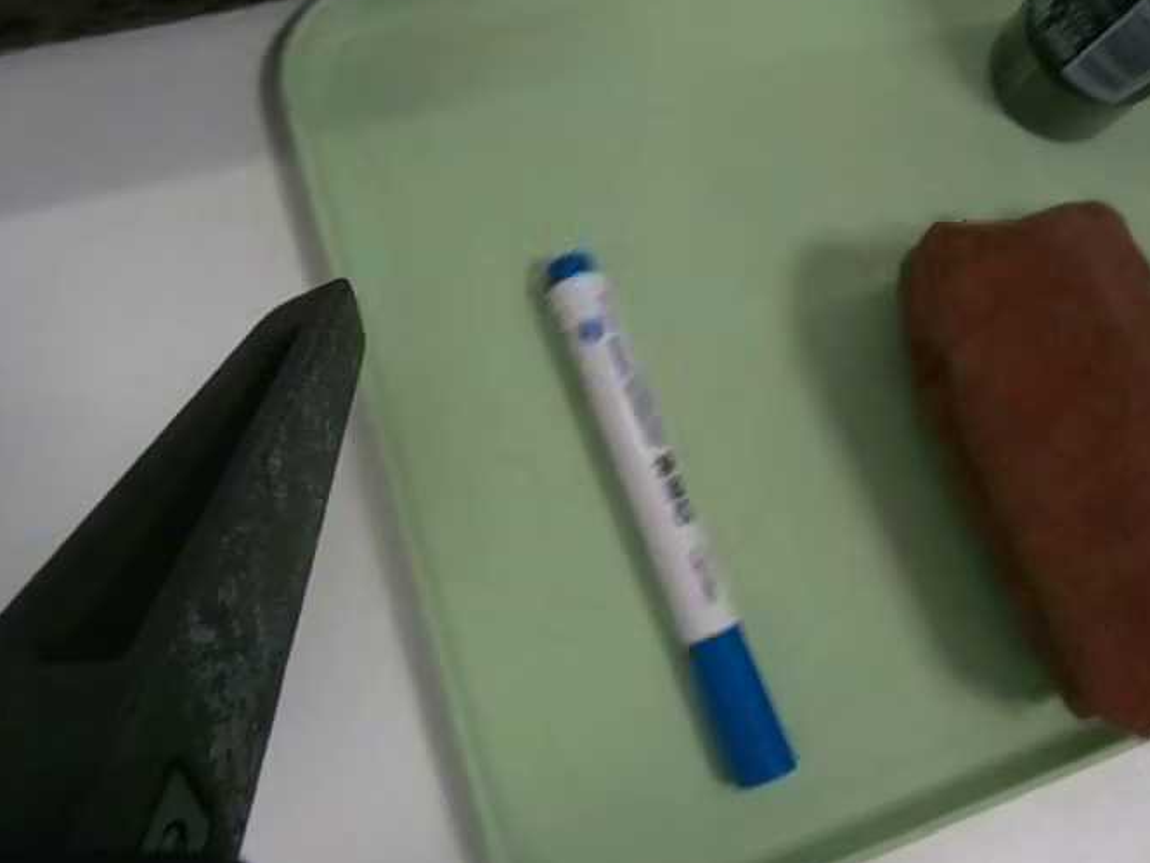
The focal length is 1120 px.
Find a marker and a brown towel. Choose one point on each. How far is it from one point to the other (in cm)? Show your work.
Marker: pixel (738, 713), depth ≈ 27.6 cm
Brown towel: pixel (1046, 343), depth ≈ 27.7 cm
Gap across the image ≈ 11.9 cm
Depth gap = 27.7 − 27.6 = 0.1 cm
Total distance = √(gap across the image² + depth gap²) = √(11.9² + 0.1²) = 11.9 cm
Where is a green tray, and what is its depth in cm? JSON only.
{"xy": [684, 97], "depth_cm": 33.9}
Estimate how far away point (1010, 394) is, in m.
0.272
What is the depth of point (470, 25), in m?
0.332
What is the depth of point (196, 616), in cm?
7.9
